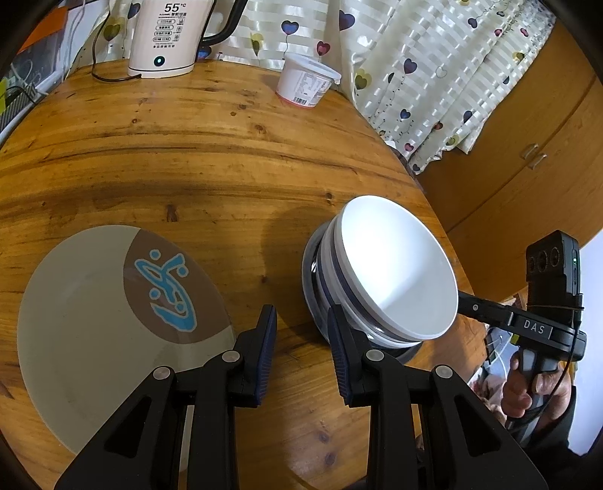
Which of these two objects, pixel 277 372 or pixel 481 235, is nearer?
pixel 277 372

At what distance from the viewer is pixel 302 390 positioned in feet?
0.479

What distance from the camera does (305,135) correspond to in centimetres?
32.5

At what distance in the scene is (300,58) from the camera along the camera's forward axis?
331mm

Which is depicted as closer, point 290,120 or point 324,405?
point 324,405

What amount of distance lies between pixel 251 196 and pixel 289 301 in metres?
0.106

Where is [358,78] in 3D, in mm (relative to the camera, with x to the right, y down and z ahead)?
(193, -567, 577)

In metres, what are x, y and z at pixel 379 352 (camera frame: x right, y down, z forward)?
(0.030, 0.038, 0.078)

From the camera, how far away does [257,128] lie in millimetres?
282

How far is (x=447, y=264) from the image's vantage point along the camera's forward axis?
163 millimetres

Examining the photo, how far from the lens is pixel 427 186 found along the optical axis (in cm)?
96.2

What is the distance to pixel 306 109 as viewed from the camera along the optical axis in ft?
1.274

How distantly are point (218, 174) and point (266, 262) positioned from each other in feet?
0.343

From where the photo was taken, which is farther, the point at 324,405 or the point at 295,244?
the point at 295,244

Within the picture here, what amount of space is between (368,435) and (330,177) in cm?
29.0

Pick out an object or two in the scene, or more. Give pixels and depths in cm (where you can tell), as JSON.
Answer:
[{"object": "cream electric kettle", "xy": [166, 38]}, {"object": "white lidded tub", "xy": [305, 81], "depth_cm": 33.1}, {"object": "shiny shallow dish", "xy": [313, 271], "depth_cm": 14.9}, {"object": "large pale plate", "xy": [94, 320]}]

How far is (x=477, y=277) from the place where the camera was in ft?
2.607

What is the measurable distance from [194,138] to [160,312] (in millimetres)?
204
